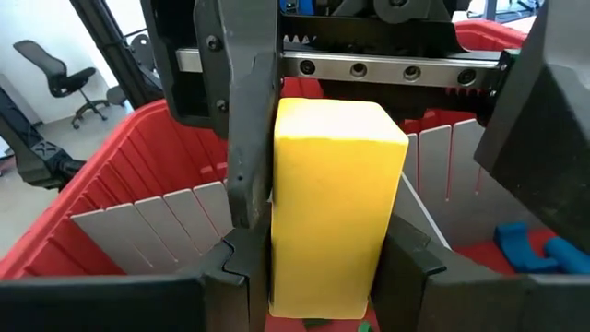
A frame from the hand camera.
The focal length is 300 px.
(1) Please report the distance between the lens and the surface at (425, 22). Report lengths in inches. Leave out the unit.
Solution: 4.7
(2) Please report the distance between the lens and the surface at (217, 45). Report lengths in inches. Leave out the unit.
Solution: 4.7
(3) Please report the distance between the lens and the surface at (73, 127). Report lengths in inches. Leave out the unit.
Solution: 147.9
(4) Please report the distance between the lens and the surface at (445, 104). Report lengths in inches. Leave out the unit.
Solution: 5.3
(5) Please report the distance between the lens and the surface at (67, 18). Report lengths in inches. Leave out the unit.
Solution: 133.5
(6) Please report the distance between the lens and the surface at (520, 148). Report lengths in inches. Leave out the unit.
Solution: 3.1
